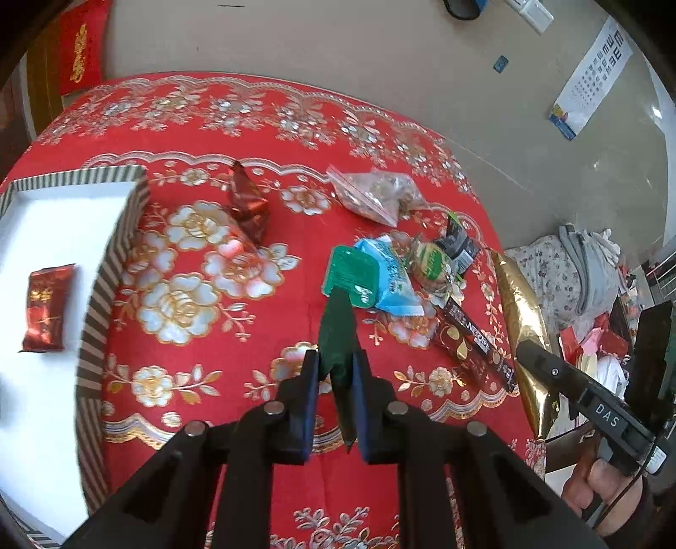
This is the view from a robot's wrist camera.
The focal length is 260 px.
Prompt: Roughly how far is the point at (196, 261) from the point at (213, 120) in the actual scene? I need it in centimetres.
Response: 22.6

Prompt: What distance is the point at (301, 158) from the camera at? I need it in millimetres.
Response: 281

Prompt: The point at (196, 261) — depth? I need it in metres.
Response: 0.183

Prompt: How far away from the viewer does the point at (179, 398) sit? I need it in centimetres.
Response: 13.8

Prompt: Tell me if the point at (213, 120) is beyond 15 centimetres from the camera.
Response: Yes

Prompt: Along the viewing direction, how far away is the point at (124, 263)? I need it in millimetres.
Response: 154

